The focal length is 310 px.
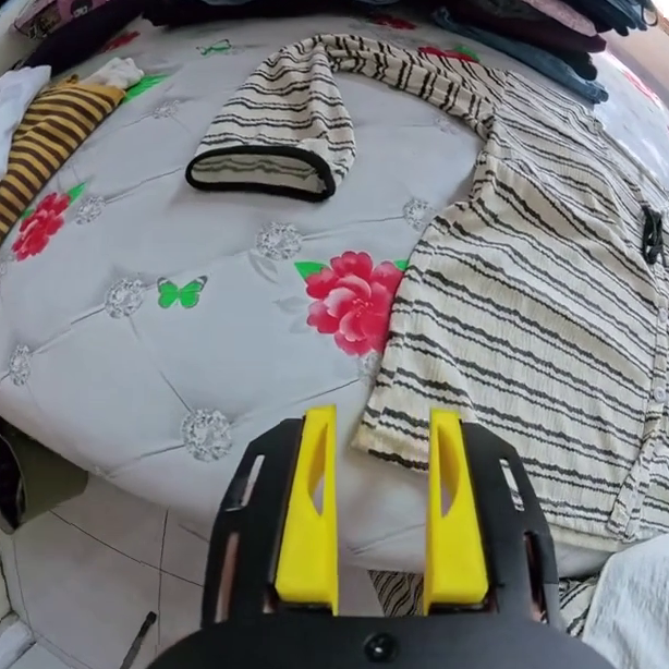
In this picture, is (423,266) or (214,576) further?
(423,266)

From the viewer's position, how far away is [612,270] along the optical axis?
24.1 centimetres

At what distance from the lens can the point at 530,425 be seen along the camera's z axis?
7.43 inches

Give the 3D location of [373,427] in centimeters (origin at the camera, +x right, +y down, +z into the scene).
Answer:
(2.3, 5.6, 18.1)

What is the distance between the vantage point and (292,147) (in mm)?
204

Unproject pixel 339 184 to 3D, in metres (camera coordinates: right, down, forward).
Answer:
(0.001, -0.119, 0.236)

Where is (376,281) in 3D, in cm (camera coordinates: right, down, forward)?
(2.8, -3.8, 21.5)

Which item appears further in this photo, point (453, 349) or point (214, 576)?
point (453, 349)

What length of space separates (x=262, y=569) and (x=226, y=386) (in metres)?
0.14

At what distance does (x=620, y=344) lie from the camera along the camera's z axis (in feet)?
0.70

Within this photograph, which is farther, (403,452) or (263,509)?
(403,452)

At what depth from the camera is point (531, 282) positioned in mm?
222

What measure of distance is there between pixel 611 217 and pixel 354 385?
1.213ft

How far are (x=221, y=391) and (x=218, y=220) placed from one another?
12.5 centimetres

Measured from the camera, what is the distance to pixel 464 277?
219mm

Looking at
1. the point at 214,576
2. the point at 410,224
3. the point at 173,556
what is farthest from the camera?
the point at 173,556

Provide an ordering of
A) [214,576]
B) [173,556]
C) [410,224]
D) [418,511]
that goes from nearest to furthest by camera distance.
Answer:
[214,576] → [418,511] → [410,224] → [173,556]

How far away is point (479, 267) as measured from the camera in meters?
0.22

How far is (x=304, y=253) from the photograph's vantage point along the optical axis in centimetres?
21.7

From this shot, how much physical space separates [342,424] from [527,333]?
0.524ft

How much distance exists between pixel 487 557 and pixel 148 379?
0.671 ft

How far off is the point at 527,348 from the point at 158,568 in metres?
1.25

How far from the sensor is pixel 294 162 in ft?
0.74
